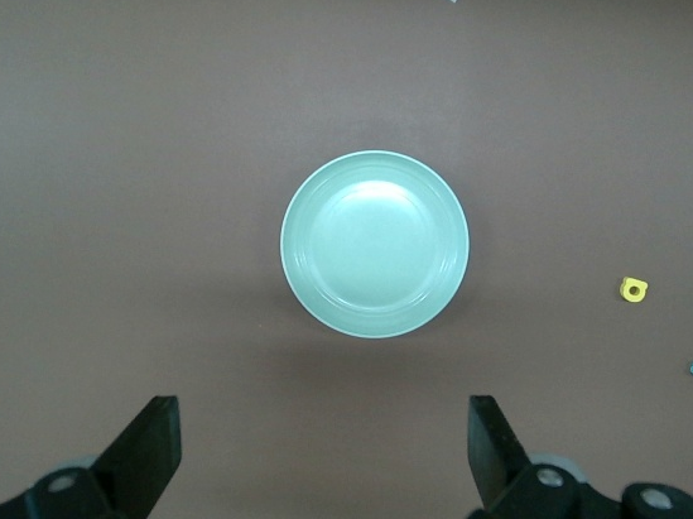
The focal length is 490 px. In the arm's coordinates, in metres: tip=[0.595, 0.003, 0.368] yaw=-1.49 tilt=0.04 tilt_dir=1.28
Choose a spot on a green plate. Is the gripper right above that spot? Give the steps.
Green plate: at (375, 241)
Where the gripper would land: (359, 253)
Error right in the image ≈ 0.018 m
Error up in the image ≈ 0.013 m
Image right, in the arm's axes = (cos(yaw), sin(yaw)) = (cos(-1.49), sin(-1.49)) = (0.081, -0.997)
Image up, in the arm's axes = (-sin(yaw), cos(yaw)) = (0.997, 0.081)
Move = error right * image right + error up * image up = 0.018 * (0.081, -0.997) + 0.013 * (0.997, 0.081) = (0.014, -0.017) m
Target = tip + move = (0.595, 0.003) + (0.014, -0.017) = (0.609, -0.014) m
Length of the move = sqrt(0.014^2 + (-0.017)^2) = 0.022 m
Lined up (within 0.02 m)? 0.022 >= 0.02, so no
